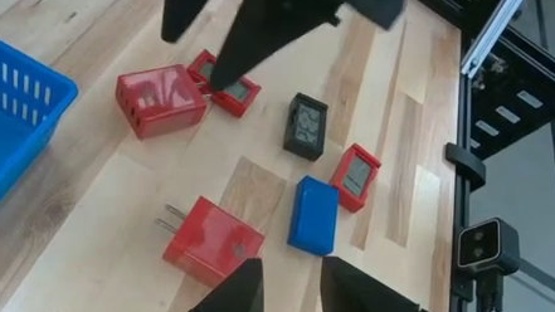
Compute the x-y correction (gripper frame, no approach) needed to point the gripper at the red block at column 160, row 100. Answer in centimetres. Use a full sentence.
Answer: To center the red block at column 160, row 100 on the tool axis, the gripper moves 8.6 cm left and 2.4 cm up.
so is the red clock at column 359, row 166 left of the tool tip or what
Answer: no
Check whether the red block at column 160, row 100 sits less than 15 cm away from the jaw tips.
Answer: no
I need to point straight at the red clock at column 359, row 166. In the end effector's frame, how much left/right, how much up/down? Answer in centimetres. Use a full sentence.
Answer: The in-plane displacement from the gripper axis to the red clock at column 359, row 166 amounts to 8.5 cm right and 4.5 cm down.
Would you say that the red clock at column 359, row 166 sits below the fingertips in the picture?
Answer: No.
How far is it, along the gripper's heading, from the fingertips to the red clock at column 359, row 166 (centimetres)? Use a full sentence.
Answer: In the gripper's forward direction, the gap from the tips to the red clock at column 359, row 166 measures 28.6 cm.
